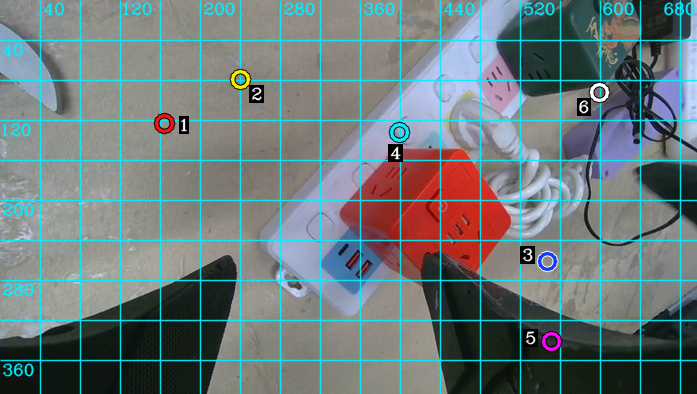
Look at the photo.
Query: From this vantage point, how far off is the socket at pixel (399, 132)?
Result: 0.225 m
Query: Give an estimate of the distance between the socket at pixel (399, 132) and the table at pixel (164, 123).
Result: 0.137 m
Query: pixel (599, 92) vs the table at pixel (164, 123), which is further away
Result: pixel (599, 92)
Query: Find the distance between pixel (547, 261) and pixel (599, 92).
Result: 0.182 m
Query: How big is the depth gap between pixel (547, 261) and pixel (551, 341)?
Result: 0.289 m
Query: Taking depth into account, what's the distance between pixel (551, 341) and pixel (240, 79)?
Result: 0.203 m
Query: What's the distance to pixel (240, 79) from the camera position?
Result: 0.209 m
